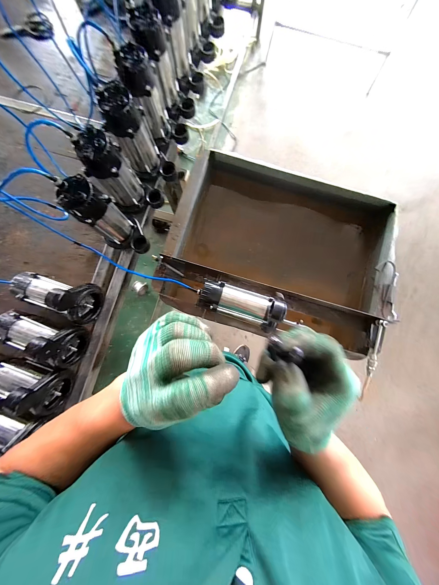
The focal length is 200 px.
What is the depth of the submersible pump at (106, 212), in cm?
57.8
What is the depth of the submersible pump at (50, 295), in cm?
58.7
